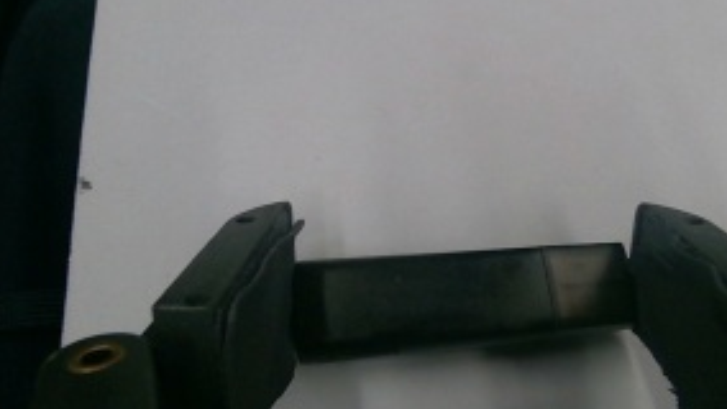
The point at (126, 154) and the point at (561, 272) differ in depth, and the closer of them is the point at (561, 272).
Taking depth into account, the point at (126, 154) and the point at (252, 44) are 3.8cm apart.
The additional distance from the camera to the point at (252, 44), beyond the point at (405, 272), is 4.6cm.
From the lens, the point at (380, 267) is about 8.8cm away.
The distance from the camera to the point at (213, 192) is 11.9cm.
